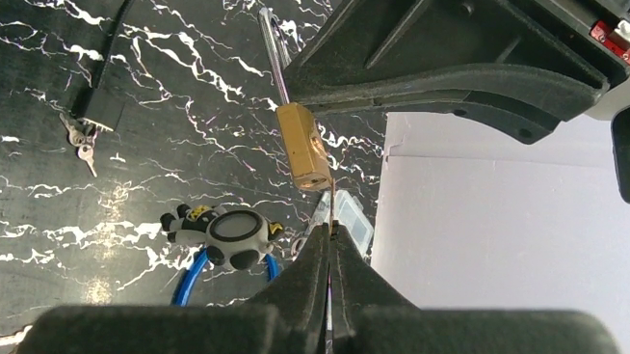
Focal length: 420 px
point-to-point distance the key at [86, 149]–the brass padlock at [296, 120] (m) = 0.336
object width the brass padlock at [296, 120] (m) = 0.013
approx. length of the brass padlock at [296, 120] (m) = 0.033
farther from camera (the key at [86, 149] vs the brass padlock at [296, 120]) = key
